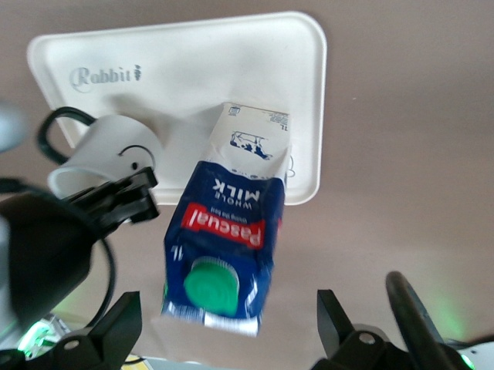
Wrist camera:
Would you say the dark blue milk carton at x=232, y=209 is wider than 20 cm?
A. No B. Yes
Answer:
A
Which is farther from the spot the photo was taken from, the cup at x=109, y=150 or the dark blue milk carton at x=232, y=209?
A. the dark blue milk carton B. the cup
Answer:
B
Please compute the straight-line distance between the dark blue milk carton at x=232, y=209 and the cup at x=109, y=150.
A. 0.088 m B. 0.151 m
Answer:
B
